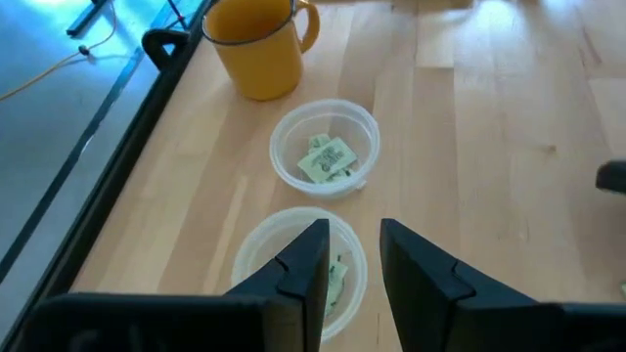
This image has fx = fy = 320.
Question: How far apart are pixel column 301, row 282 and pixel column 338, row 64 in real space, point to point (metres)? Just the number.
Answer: 0.406

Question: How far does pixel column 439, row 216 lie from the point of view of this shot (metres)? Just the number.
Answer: 0.302

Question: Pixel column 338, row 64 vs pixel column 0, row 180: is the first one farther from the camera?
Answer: Nope

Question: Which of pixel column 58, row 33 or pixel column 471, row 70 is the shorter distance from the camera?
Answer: pixel column 471, row 70

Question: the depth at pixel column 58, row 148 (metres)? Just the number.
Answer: 1.584

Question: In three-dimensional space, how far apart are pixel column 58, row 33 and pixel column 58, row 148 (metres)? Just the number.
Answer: 1.092

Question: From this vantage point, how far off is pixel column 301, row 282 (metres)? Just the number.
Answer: 0.064

